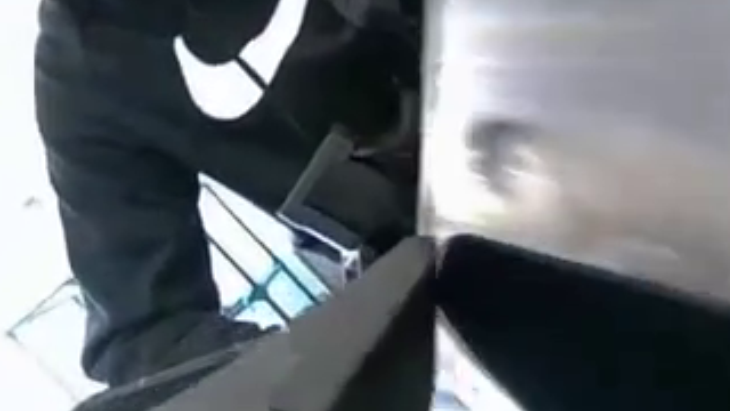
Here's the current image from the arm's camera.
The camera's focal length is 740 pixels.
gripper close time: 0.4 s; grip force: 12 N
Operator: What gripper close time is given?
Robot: The gripper close time is 0.4 s.
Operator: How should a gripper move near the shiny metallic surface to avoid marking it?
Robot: Slowly, without scraping it.
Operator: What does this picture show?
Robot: A blurry close-up shows someone in dark clothing with a white curved mark, beside a shiny metallic surface, with dark gripper parts at the bottom.
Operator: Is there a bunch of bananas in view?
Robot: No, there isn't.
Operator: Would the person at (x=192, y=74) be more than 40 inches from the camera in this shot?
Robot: nope
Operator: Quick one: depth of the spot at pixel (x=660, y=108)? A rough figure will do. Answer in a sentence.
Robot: I'd say 3 inches.
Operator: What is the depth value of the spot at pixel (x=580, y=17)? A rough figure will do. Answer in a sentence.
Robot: Its depth is about 3 inches.
